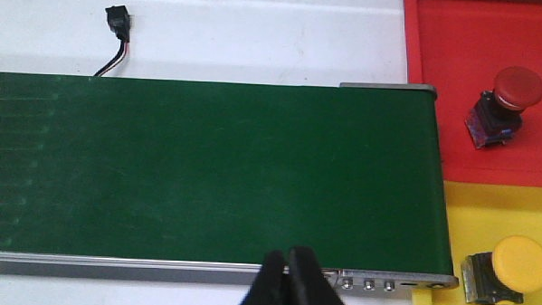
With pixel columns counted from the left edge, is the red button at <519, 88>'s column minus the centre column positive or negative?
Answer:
positive
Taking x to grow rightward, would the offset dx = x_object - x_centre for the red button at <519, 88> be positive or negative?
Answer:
positive
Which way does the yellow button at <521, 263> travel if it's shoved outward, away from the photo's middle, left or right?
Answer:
right
